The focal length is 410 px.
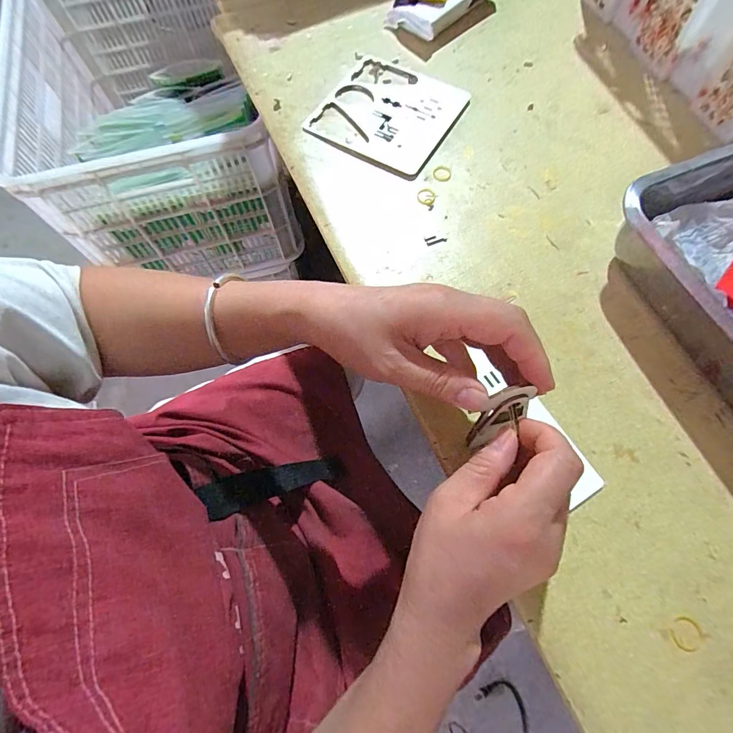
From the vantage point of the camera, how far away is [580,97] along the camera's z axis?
18.92 inches

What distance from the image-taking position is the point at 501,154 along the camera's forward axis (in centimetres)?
44.6

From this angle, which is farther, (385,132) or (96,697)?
(385,132)

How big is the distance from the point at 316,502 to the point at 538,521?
0.318 meters

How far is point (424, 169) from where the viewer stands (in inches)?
17.07

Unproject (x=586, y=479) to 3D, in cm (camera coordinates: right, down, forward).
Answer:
(17.1, 8.8, 31.7)

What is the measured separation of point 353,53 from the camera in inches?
19.93

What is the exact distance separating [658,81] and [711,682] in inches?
23.71

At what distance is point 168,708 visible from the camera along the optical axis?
0.641 feet

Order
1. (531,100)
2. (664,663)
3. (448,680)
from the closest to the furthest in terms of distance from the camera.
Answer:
(448,680)
(664,663)
(531,100)

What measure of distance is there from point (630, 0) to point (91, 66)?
1080 millimetres

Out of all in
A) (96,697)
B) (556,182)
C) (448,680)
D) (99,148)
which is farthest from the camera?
(99,148)

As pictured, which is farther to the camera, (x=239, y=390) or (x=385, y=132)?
(x=239, y=390)

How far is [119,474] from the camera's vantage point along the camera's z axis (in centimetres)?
24.1

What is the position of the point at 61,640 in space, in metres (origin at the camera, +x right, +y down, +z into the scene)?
(-0.133, 0.120, 0.178)

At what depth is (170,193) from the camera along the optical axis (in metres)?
0.670

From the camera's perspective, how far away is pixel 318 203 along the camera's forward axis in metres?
0.417

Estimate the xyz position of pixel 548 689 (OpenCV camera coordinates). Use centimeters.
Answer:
(38.2, 67.8, 85.5)

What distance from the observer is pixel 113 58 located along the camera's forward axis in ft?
3.087

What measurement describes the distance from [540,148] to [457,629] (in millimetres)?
471

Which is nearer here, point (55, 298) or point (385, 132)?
point (55, 298)

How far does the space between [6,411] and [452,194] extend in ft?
1.316

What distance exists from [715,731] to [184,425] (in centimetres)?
51.3
